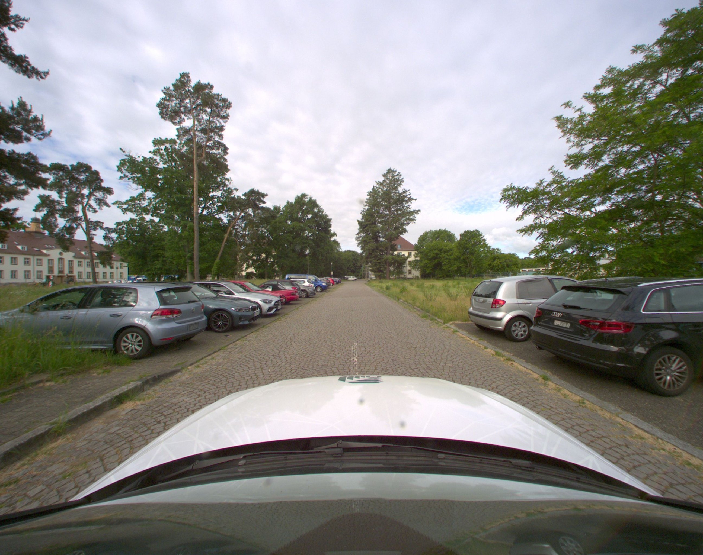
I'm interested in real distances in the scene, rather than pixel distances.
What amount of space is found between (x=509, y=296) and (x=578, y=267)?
502 cm

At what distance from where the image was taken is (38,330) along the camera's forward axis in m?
4.42

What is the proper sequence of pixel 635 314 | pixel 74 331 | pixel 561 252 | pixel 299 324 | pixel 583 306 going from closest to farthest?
pixel 635 314
pixel 583 306
pixel 74 331
pixel 299 324
pixel 561 252

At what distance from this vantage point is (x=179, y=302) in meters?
5.66

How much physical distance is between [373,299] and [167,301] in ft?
42.4

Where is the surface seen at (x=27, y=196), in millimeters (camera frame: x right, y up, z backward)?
(-7289, 1738, -5828)

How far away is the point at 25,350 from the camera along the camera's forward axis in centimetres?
384

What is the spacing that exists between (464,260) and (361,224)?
27296mm

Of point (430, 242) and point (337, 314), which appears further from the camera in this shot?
point (430, 242)

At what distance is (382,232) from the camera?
7315cm

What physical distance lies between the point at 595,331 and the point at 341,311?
8.88 metres

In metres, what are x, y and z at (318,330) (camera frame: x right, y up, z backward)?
(-1.08, -1.53, -7.51)

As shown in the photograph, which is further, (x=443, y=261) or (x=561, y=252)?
(x=443, y=261)

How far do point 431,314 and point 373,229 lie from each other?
57823mm

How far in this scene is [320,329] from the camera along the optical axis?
304 inches

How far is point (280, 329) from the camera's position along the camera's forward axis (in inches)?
314

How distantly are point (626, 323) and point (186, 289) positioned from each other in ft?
26.6

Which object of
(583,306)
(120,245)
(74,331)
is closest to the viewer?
(583,306)

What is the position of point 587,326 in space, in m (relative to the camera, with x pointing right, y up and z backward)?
(3.20, -0.69, -3.64)

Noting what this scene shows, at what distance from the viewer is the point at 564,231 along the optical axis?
27.9 feet

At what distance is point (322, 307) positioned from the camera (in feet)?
43.7

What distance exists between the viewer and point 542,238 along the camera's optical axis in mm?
8240
